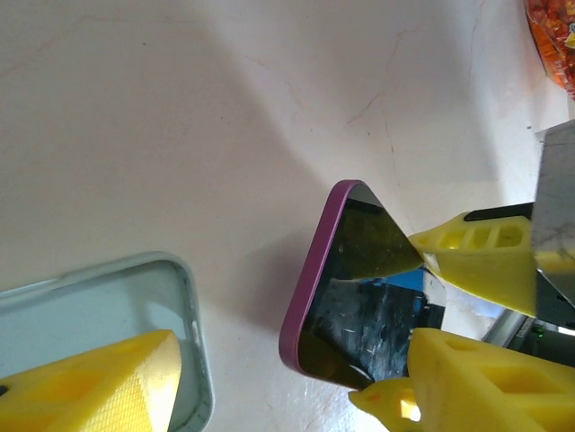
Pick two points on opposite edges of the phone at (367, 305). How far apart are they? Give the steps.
True size ~ 6.8 cm
Edges: (340, 384), (396, 225)
Size in the image = sqrt((396 - 340)**2 + (384 - 225)**2) = 169 px
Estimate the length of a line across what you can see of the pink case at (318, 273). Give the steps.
True size ~ 6.7 cm
Edges: (288, 365), (349, 180)
Size in the image = sqrt((349 - 288)**2 + (365 - 180)**2) = 195 px
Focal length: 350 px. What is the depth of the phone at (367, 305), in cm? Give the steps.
Depth = focal length * true size / size in the image = 350 * 6.8 / 169 = 14.1 cm
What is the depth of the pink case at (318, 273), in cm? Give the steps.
Depth = focal length * true size / size in the image = 350 * 6.7 / 195 = 12.0 cm
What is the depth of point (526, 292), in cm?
14.6
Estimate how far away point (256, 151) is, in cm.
16.1
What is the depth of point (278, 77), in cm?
16.9
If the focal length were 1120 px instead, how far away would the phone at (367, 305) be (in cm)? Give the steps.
Depth = focal length * true size / size in the image = 1120 * 6.8 / 169 = 45.1 cm
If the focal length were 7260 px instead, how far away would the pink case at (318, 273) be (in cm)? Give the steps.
Depth = focal length * true size / size in the image = 7260 * 6.7 / 195 = 249.4 cm
